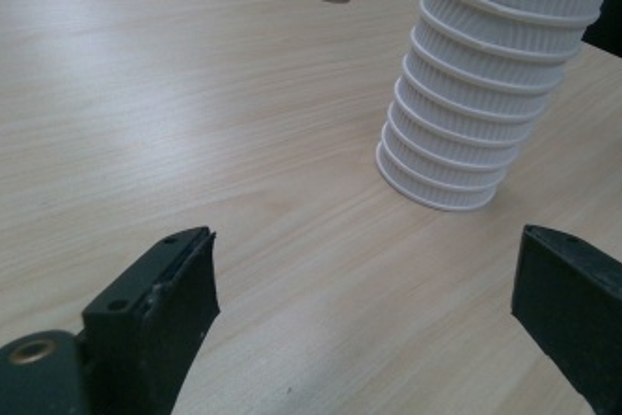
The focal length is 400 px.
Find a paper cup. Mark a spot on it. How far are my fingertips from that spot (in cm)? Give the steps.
Where the fingertips would meet: at (362, 246), depth ≈ 11.2 cm
Paper cup: at (507, 75), depth ≈ 17.6 cm
Forward = object depth − fingertip depth = 17.6 − 11.2 = 6.4 cm
Right of the fingertips ≈ 7.0 cm
Down from the fingertips ≈ -7.1 cm
Distance = √(forward² + right² + down²) = √(6.4² + 7.0² + (-7.1)²) = 11.8 cm
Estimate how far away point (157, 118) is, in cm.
25.3
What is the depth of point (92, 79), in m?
0.274
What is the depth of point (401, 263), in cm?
20.0
